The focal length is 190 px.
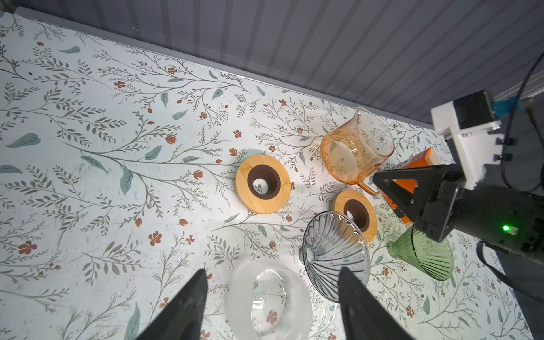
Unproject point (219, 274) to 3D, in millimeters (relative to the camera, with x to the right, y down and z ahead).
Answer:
(-76, 142, 277)

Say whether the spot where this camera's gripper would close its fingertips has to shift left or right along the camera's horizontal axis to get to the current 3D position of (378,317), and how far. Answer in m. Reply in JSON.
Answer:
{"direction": "right", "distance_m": 0.037}

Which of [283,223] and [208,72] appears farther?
[208,72]

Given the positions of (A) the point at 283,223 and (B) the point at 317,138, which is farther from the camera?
(B) the point at 317,138

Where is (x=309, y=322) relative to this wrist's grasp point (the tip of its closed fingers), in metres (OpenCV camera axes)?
(0.044, 0.115, 0.128)

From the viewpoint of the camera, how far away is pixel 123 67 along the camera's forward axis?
0.344 m

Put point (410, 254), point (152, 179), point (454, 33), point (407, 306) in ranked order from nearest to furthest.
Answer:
point (152, 179), point (410, 254), point (407, 306), point (454, 33)

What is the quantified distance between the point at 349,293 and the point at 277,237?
0.838ft

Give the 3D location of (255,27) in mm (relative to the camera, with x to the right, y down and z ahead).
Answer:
(-35, -275, 392)

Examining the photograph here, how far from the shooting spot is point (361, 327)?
72 millimetres

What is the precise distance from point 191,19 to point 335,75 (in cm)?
35.4

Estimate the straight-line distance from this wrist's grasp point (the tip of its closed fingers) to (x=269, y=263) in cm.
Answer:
21.1

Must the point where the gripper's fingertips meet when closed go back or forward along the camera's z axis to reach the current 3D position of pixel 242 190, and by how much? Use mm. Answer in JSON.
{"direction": "forward", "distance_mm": 214}

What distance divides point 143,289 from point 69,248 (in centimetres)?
9.9

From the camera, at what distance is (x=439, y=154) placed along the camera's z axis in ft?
2.003

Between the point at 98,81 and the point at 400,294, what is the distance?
2.145 ft

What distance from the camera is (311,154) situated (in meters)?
0.423

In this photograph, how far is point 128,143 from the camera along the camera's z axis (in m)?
0.300

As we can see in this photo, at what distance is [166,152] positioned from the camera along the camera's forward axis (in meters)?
0.315

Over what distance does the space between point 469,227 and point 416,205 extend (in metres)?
0.048

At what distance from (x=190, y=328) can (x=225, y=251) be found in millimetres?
225

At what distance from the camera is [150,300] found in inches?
9.47

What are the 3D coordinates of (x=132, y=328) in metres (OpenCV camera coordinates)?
(-0.166, 0.175, 0.225)

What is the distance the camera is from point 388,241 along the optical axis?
409 millimetres

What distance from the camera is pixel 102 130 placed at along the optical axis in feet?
0.965

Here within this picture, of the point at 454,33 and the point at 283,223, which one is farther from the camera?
the point at 454,33

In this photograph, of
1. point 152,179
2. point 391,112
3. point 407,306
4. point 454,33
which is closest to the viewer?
point 152,179
